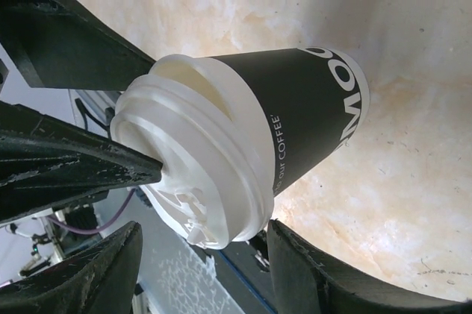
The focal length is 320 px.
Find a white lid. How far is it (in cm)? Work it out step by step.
Pixel: (209, 199)
Edges: (132, 84), (248, 239)
Apparent span = √((248 − 132)² + (239 − 84)²) = 194 px
Physical span ≈ 8.1 cm
Depth = focal length × physical span / apparent span = 320 × 8.1 / 194 = 13.4 cm
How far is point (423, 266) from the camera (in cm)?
20.1
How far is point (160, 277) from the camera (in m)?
0.665
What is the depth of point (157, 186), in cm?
15.2
